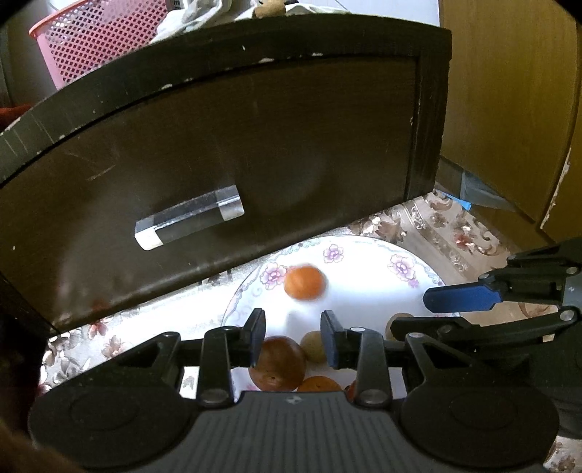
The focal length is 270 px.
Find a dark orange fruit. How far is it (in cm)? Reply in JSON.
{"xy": [278, 362], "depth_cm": 16.3}
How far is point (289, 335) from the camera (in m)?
0.21
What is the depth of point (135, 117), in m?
0.14
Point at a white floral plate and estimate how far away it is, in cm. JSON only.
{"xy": [367, 287], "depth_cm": 22.9}
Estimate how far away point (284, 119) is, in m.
0.19
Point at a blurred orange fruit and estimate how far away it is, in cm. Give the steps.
Location: (304, 282)
Opposite edges: (283, 282), (327, 282)
Size in pixels = 327 - 283 = 44 px
Real size ≈ 3.8 cm
Distance = focal length × real size / size in pixels = 270 × 3.8 / 44 = 23.3 cm
